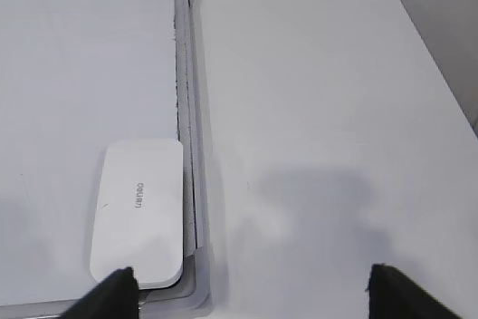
how far till the fingertips are even with the blackboard located at (x=55, y=110)
Measure in inches.
Approx. 13.0 in
Range to the eraser located at (x=138, y=210)? Measure in inches.
Approx. 12.8 in
Can you confirm the jaws are lined up with the eraser located at (x=138, y=210) to within 2 in? (Y/N)
N
In which direction and by how much should the end effector translate sideways to align with the blackboard located at (x=55, y=110)? Measure in inches.
7.2 in to the left
